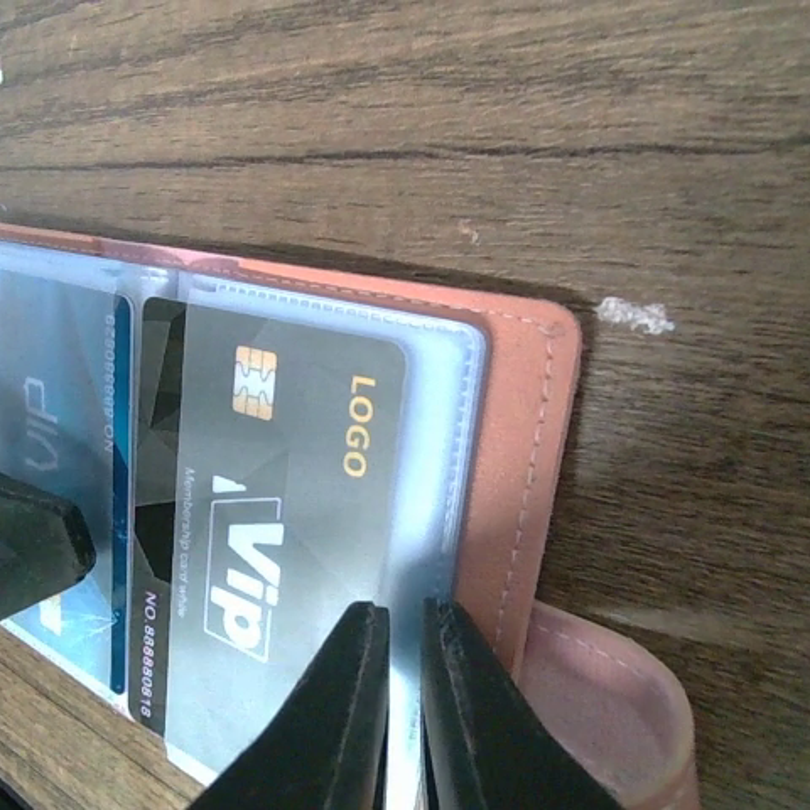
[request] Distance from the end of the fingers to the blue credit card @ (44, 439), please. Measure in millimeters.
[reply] About 93 mm.
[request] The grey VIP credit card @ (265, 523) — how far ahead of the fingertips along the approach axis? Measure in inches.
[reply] About 0.7 in.
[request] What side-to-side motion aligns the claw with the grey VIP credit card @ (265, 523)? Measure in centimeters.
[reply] 2.3 cm to the left.
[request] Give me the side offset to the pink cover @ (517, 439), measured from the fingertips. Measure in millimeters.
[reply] 14 mm to the right.
